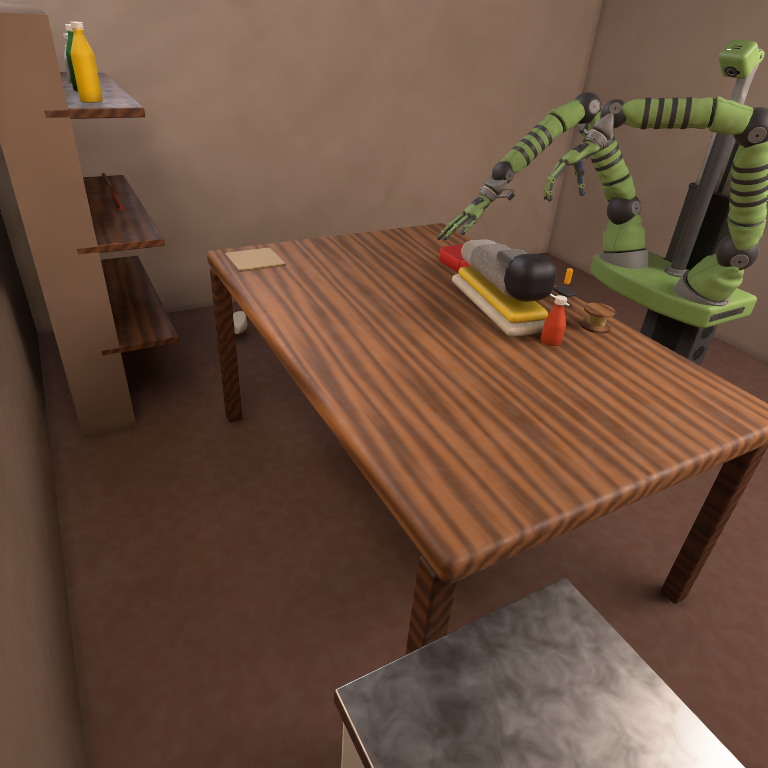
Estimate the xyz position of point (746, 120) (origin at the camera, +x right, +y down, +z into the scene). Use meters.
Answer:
(0.979, -0.711, 1.572)

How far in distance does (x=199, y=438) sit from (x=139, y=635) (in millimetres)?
887

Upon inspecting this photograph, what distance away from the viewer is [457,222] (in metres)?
2.016

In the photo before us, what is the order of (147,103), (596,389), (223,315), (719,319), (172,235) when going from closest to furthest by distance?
(596,389) → (719,319) → (223,315) → (147,103) → (172,235)

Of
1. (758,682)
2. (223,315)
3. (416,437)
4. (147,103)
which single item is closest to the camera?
(416,437)

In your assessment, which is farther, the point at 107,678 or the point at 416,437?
the point at 107,678

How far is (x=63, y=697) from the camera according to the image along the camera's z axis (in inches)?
50.64

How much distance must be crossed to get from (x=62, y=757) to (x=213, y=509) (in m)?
0.976

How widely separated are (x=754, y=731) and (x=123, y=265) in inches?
118.64

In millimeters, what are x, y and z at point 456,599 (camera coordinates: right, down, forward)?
(225, 670, 1810)

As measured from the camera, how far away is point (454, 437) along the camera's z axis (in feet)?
4.236

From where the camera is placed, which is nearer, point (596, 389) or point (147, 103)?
point (596, 389)

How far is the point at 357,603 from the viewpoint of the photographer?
1.776 metres

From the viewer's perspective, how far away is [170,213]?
9.917ft

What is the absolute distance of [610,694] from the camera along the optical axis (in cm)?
98.6

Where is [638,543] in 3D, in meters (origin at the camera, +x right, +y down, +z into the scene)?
(0.896, 0.562, 2.050)

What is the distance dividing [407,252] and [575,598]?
57.50 inches

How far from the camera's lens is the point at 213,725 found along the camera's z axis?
1.456m

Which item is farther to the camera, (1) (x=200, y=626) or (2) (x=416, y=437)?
(1) (x=200, y=626)

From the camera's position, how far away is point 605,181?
84.17 inches

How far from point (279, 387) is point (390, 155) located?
1.640 meters

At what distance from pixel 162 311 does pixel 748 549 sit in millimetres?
2441

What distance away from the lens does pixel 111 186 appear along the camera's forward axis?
8.393ft
